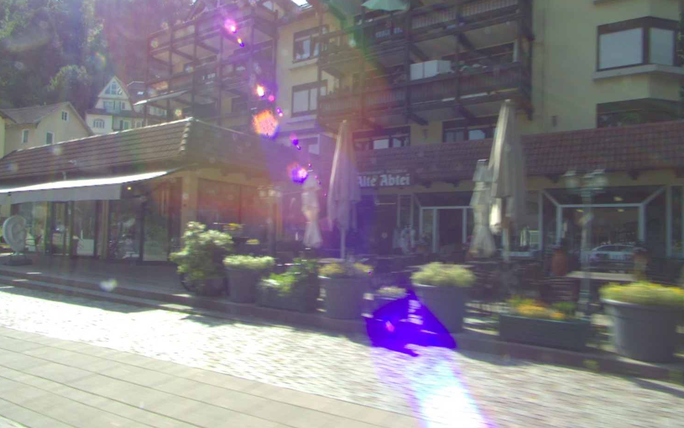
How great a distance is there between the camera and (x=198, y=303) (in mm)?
8412

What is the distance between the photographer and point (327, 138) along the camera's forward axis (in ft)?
68.5

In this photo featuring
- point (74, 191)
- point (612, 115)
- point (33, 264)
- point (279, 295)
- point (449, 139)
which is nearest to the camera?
point (279, 295)

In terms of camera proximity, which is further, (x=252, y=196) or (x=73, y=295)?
(x=252, y=196)

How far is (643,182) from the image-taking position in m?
13.6

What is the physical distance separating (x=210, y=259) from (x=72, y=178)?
9.97 m

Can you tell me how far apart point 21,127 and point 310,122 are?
152 feet

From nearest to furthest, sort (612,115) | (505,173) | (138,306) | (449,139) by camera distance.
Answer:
1. (138,306)
2. (505,173)
3. (612,115)
4. (449,139)

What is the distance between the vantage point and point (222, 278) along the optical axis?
8.76 metres

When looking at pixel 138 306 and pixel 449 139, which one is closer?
pixel 138 306

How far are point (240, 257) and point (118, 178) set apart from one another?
6.60m

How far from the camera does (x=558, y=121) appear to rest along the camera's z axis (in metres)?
17.0

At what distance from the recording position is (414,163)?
1667cm

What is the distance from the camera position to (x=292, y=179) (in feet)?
53.0

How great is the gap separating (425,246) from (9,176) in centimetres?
1615

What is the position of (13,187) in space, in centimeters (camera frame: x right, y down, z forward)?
(-1241, -96, 1707)

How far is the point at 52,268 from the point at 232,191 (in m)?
5.92

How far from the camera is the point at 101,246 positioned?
16288 millimetres

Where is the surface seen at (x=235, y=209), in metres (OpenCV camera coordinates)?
(-3.83, -0.16, 16.33)

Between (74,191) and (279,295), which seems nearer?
(279,295)

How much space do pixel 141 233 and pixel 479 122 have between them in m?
13.3

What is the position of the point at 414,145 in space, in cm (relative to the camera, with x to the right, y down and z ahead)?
(318, -288, 2001)

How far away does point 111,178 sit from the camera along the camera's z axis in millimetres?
13535
